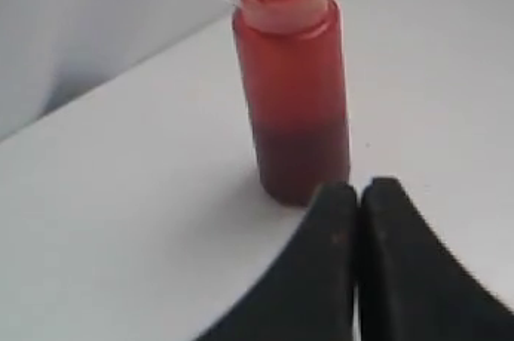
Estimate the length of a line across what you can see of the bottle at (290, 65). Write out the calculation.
True size ≈ 6.3 cm
Opposite edges: (241, 74), (342, 57)
Apparent size = √((342 − 241)² + (74 − 57)²) = 102 px
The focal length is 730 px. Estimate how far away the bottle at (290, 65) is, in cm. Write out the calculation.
Distance = focal length × true size / apparent size = 730 × 6.3 / 102 = 45.1 cm
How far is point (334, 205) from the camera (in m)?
0.115
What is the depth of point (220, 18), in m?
0.719
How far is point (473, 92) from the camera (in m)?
0.606
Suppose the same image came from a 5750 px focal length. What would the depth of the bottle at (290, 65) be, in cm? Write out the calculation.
Distance = focal length × true size / apparent size = 5750 × 6.3 / 102 = 355.1 cm
